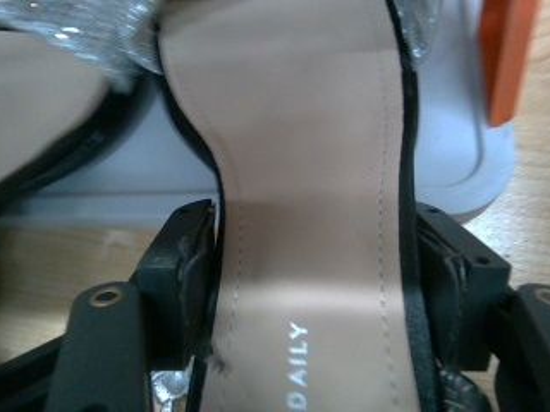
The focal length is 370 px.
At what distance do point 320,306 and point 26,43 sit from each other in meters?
0.15

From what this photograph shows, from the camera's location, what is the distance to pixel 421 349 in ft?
0.23

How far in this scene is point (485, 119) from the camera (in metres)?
0.12

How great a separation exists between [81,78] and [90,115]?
0.57 inches

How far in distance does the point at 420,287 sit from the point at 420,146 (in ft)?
0.22

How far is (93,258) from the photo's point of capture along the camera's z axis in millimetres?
153

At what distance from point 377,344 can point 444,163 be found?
0.07 metres

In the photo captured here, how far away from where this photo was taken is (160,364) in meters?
0.07

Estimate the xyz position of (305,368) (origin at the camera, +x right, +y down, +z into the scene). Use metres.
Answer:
(0.006, 0.030, 0.068)

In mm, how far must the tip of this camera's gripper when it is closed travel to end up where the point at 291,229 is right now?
32

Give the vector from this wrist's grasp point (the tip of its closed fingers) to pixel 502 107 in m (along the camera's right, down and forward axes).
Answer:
(0.063, -0.037, 0.004)

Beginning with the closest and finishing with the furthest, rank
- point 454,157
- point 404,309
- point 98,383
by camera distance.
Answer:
point 98,383 → point 404,309 → point 454,157

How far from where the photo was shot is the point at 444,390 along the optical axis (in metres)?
0.07

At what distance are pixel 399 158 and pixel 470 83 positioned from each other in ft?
0.22

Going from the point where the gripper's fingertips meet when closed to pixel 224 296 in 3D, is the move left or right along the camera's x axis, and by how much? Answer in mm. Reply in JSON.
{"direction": "left", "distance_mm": 18}

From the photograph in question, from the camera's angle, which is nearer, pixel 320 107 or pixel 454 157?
pixel 320 107

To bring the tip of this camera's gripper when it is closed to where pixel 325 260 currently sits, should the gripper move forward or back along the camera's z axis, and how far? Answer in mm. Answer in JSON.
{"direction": "back", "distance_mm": 34}

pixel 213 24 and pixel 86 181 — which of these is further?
pixel 86 181

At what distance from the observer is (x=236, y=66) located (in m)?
0.10

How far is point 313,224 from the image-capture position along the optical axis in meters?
0.08

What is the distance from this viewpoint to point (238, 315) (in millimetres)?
75

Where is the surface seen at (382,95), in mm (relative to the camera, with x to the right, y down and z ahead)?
(25, -26, 88)

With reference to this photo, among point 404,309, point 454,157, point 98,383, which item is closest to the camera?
point 98,383

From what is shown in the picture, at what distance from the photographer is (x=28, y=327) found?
15.1 centimetres

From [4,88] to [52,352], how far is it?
12.5 centimetres

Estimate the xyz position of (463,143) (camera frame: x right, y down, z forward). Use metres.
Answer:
(0.062, -0.021, 0.123)
